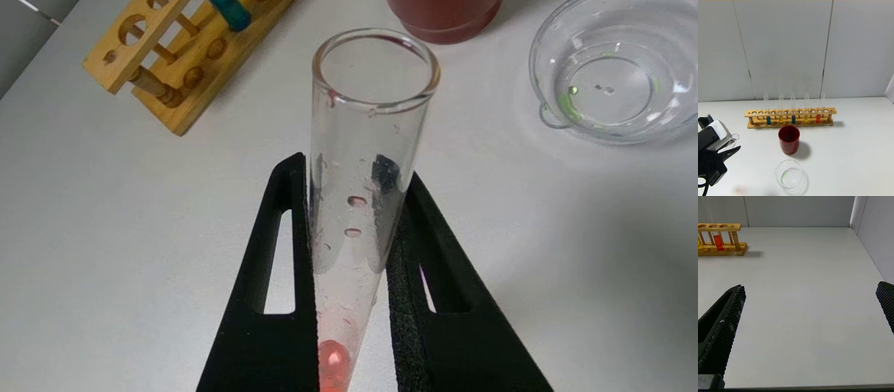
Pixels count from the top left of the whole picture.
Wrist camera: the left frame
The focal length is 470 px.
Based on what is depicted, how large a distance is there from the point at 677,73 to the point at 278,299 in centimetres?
26.7

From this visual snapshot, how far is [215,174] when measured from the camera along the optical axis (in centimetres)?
35.3

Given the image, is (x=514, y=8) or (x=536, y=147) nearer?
(x=536, y=147)

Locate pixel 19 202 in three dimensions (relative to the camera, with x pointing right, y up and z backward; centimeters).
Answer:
(-31.2, -0.6, -41.2)

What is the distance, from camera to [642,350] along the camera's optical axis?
253 millimetres

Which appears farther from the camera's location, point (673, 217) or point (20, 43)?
point (20, 43)

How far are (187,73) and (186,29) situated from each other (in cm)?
3.5

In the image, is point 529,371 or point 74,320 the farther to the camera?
point 74,320

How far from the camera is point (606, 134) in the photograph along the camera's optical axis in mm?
276

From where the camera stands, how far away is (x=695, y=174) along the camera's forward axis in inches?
10.40

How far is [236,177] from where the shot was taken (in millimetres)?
347

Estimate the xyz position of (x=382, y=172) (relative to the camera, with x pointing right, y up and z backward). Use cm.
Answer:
(0.6, 0.5, -9.6)

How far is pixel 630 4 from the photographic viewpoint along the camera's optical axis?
29.1cm

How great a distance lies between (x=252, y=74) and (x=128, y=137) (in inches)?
4.93

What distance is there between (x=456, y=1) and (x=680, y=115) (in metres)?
0.137

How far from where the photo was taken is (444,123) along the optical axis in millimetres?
310

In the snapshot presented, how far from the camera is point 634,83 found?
0.281 meters

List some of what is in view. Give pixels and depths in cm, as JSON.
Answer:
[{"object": "container", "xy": [635, 62], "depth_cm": 28.3}]
